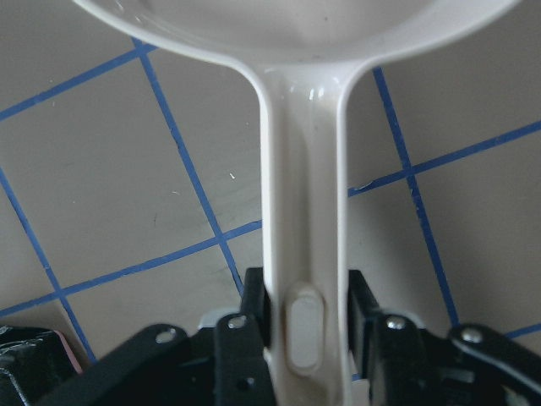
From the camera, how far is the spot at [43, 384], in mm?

Approximately 436 mm

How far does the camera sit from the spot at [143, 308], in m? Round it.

Approximately 0.50 m

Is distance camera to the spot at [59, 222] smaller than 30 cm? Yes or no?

No

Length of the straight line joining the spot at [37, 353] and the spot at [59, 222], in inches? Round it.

Approximately 6 in

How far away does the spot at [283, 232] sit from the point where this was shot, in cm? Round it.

Approximately 14 cm

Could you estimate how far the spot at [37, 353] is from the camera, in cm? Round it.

Approximately 46 cm

